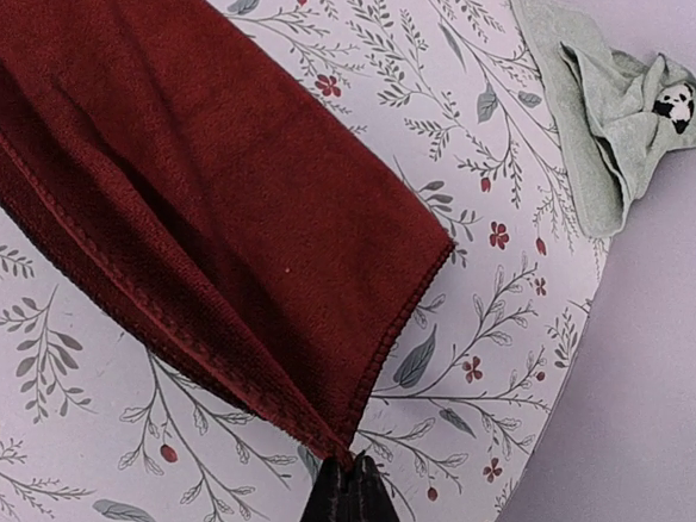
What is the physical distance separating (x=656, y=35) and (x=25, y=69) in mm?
542

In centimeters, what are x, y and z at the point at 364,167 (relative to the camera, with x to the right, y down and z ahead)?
(0.8, -4.4, 18.7)

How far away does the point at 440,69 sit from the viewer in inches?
9.20

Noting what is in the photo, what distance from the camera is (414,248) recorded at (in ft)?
0.61

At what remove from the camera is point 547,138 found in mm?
268

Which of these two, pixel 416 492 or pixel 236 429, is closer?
pixel 236 429

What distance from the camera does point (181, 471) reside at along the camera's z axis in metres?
0.14

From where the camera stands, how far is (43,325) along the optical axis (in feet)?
0.41

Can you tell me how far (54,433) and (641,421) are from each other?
316 millimetres

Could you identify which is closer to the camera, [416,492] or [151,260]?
[151,260]

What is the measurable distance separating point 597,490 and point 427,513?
10.2 cm

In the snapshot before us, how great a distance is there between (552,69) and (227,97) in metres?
0.27

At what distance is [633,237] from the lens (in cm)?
32.2

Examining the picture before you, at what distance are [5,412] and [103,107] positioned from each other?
13.1 centimetres

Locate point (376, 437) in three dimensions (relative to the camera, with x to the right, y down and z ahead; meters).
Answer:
(0.013, 0.081, 0.174)

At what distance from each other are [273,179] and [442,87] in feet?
0.43

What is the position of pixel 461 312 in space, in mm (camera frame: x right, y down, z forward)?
(59, 27, 205)

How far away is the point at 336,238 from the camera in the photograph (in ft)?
0.57

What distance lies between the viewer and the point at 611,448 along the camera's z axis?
0.20 metres

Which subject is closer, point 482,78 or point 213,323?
point 213,323

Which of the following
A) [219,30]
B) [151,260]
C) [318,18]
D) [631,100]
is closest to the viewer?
[151,260]

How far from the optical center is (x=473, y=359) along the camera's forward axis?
20.3cm

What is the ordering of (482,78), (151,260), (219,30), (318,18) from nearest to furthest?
(151,260), (219,30), (318,18), (482,78)
